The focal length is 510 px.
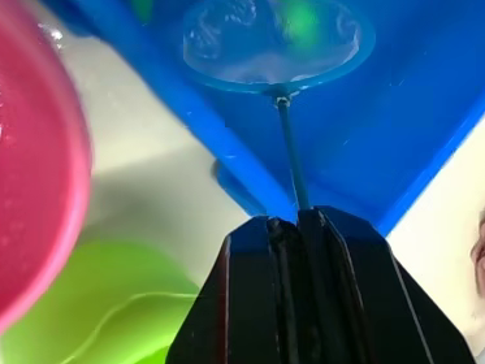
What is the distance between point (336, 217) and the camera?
0.083 metres

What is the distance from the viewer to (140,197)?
0.754 ft

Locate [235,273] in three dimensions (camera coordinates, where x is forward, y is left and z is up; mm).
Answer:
(70, 1, -13)

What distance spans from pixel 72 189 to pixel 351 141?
171 millimetres

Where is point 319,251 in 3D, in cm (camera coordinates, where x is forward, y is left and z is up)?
(7.6, -1.2, -1.0)

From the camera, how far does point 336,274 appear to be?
0.071 meters

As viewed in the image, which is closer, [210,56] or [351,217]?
[351,217]

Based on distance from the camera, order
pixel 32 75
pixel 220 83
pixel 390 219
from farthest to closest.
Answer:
1. pixel 390 219
2. pixel 220 83
3. pixel 32 75

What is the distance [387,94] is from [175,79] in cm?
14.2

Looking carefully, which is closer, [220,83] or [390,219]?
[220,83]

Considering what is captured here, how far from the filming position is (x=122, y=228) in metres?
0.232

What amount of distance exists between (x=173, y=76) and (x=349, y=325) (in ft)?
0.380

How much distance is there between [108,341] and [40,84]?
7.9 cm

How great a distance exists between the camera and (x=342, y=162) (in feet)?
0.851

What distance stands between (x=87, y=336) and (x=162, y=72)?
0.278 ft

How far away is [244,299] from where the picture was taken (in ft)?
0.216

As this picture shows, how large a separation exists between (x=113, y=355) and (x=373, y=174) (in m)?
0.150

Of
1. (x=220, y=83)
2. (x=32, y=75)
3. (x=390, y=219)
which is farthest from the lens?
(x=390, y=219)

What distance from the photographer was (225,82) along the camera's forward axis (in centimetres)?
16.3

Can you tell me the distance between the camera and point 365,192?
243 mm

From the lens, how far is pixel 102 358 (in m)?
0.148

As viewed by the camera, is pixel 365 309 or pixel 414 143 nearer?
pixel 365 309

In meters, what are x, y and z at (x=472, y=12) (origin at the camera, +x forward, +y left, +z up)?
(0.270, -0.125, 0.092)
